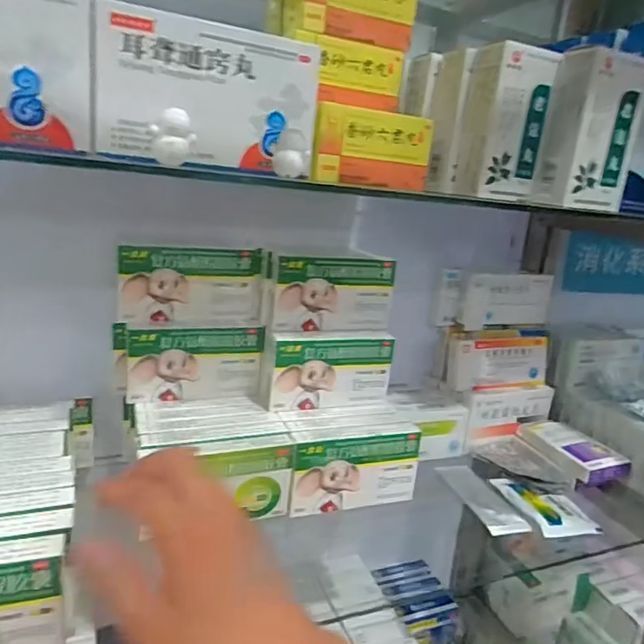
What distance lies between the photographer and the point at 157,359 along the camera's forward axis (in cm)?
51.3

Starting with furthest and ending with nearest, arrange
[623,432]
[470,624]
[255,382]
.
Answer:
1. [470,624]
2. [623,432]
3. [255,382]

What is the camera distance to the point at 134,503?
30.1 cm

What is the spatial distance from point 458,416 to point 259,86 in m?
0.413

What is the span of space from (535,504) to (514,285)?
258mm

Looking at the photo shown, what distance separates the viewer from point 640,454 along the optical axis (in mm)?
603

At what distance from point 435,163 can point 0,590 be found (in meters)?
0.469

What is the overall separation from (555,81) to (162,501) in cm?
44.8

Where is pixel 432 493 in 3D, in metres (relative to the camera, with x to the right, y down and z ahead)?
(0.160, 0.248, 0.775)

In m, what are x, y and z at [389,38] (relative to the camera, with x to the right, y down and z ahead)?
(0.062, -0.261, 0.492)

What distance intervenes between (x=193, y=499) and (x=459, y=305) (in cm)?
43.8

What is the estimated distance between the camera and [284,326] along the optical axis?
0.531 metres

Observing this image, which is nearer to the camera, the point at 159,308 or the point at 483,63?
the point at 483,63

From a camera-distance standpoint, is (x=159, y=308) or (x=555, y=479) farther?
(x=555, y=479)

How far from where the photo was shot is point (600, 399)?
0.677 metres

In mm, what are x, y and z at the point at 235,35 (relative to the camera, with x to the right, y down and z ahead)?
(-62, -205, 382)

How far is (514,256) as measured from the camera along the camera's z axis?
686mm

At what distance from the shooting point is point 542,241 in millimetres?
691

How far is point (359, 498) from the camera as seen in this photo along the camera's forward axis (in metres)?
0.512

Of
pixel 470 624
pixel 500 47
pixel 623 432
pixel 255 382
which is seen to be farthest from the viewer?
pixel 470 624

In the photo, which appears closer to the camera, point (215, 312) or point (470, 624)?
point (215, 312)

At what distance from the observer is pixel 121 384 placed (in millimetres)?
528

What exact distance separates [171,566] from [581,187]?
1.379ft
